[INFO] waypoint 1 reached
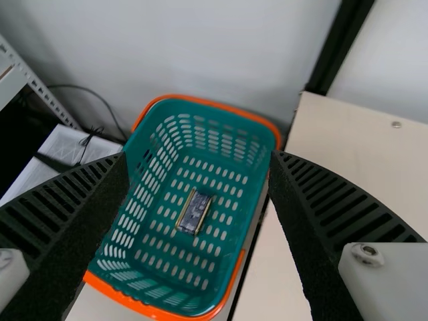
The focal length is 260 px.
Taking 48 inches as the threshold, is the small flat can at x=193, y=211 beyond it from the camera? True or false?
false
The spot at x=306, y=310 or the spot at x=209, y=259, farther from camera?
the spot at x=209, y=259
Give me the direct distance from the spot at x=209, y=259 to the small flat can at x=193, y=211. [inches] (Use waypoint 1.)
4.5 inches
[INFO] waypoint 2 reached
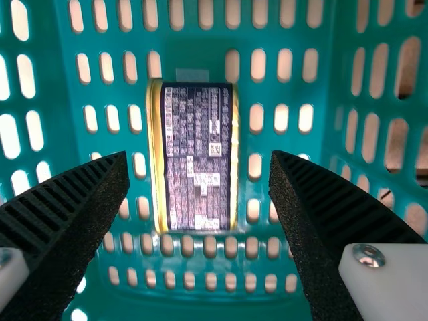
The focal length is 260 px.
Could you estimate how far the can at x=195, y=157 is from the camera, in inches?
5.9 inches
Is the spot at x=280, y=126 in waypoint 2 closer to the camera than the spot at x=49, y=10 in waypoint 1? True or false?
true
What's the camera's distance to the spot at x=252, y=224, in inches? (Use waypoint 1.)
17.3 inches
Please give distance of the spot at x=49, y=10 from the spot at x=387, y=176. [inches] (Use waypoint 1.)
33.2 inches
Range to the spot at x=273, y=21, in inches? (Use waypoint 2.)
7.0 inches
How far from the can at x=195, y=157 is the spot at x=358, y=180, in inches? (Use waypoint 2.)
3.9 inches
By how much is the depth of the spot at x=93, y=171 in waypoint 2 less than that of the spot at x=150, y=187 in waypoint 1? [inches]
19.5 inches
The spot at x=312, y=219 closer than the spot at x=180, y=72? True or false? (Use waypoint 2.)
true
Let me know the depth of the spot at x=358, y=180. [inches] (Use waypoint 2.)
6.2 inches
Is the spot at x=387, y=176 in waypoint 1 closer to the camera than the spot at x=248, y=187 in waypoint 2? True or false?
false
